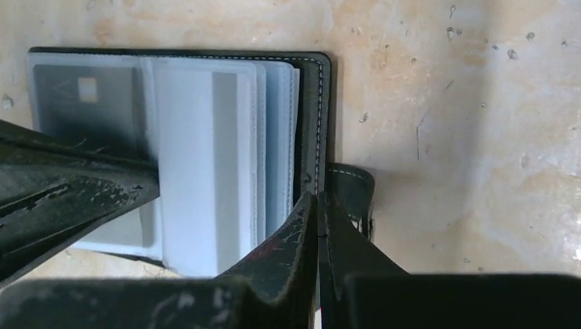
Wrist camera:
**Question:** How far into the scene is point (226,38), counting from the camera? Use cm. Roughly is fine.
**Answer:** Around 17 cm.

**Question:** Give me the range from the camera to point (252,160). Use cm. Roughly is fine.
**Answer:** Around 16 cm.

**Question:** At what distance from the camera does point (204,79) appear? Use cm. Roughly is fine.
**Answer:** Around 16 cm.

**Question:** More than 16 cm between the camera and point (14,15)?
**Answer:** Yes.

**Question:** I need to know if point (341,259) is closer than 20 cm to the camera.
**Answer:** Yes.

